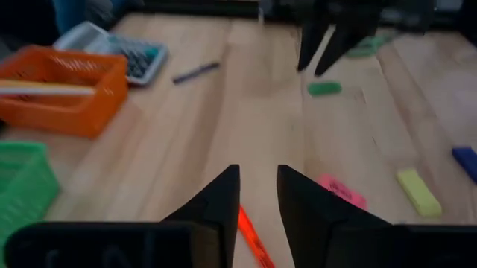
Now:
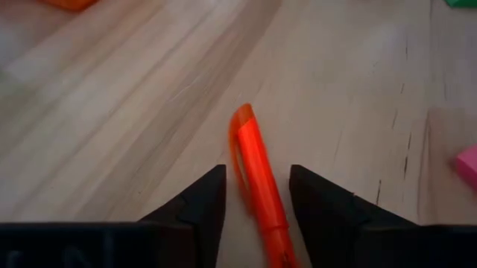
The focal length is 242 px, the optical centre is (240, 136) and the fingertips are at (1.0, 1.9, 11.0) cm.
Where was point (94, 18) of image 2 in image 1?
[107, 140]
